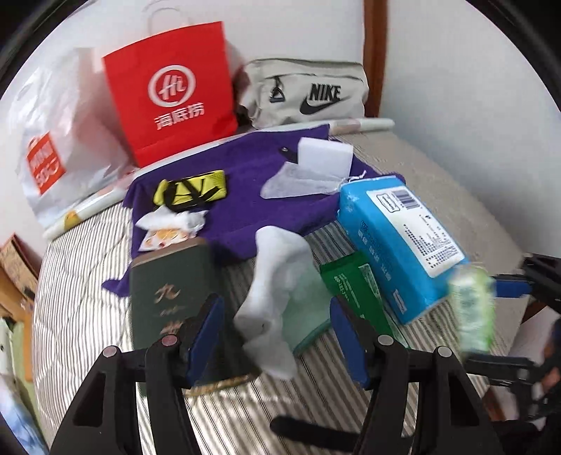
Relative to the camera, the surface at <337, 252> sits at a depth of 23.9 cm.
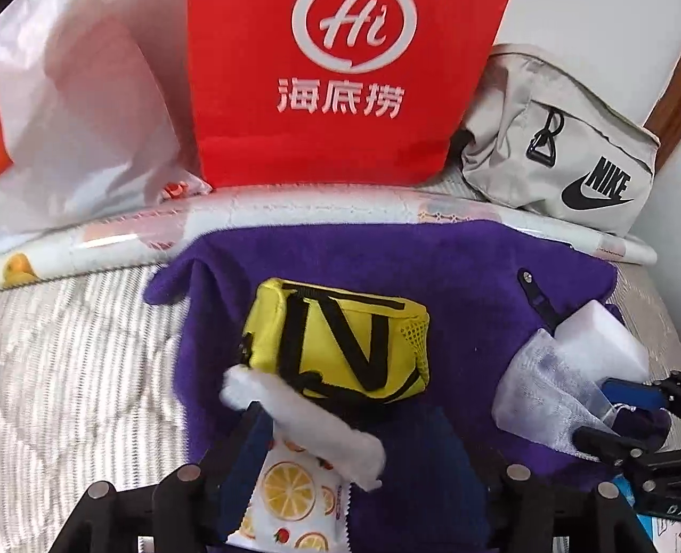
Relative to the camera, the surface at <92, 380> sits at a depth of 15.8 cm.
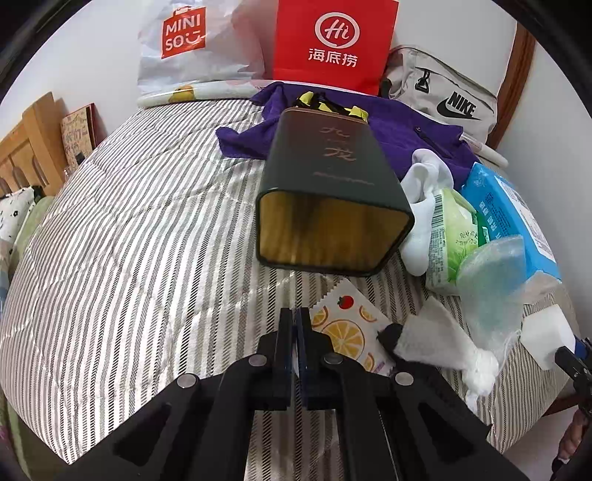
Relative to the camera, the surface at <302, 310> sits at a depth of 11.8 cm.
